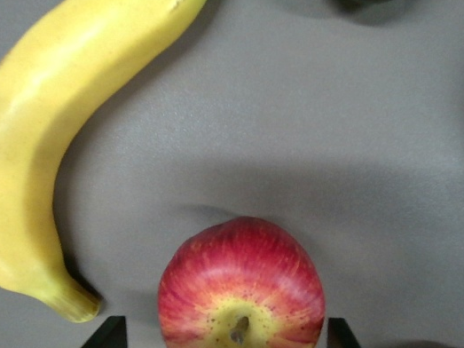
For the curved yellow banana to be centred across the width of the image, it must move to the right.
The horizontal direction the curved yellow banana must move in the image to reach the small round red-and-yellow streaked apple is right.
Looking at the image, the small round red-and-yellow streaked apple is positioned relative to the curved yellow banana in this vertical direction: down.
